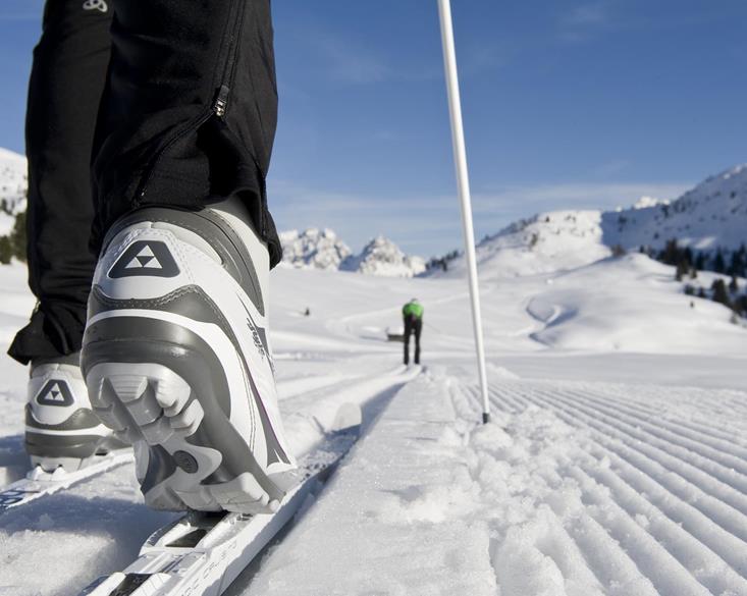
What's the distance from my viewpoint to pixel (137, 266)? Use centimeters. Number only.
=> 56.5
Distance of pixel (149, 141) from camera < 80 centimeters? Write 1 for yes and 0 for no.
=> 1
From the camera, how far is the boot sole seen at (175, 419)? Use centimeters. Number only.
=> 56.5
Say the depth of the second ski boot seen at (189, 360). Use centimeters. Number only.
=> 56.5
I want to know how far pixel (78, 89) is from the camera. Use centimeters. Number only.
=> 57.4
